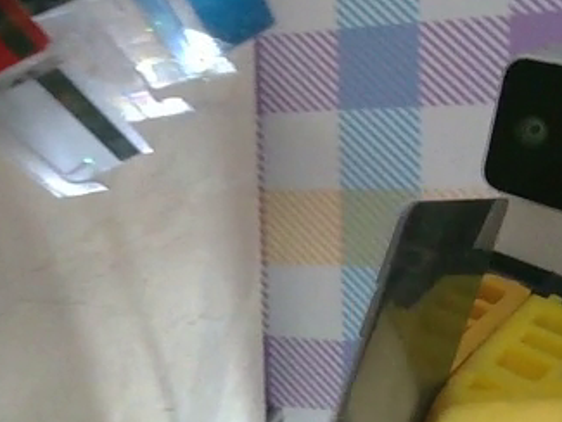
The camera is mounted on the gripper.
Estimate how far from the lens the spot at pixel column 415, row 147 is. -> 0.740 m.
The thin shiny credit card at pixel column 396, row 355 is how far from the camera? -> 0.124 m.
Depth reading at the spot at pixel column 365, row 236? -> 0.768 m.
Work out how far the spot at pixel column 255, row 130 is from the camera's viewpoint. -> 0.726 m.
I need to know which of the spot at pixel column 364, row 47 and the spot at pixel column 75, row 125 is farther from the camera. -> The spot at pixel column 364, row 47.
So how far away from us is the spot at pixel column 59, row 187 in this picture? -> 0.373 m.
